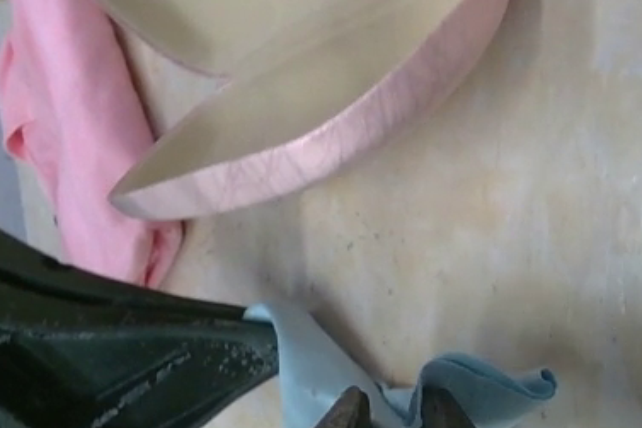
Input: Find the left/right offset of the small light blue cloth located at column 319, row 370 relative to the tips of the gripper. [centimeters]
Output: 2.4 to the left
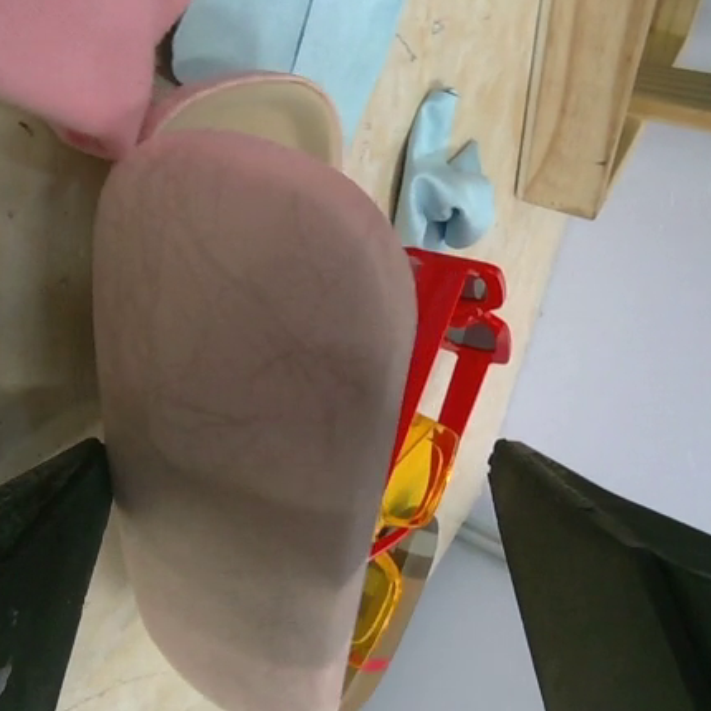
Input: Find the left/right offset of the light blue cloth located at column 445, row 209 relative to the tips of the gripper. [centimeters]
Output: 5.4 to the right
